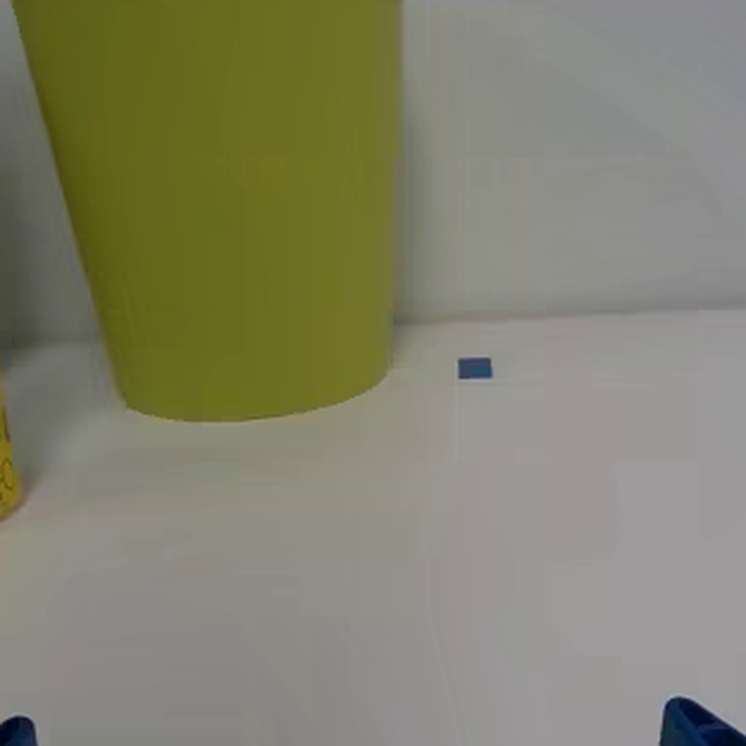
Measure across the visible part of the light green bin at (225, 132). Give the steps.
Real span ≈ 16.6 cm
Edges: (58, 160), (394, 160)
Span in pixels = 394 - 58 = 336 px
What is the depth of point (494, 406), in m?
0.476
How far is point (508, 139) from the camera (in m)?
0.583
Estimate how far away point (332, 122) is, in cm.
43.0
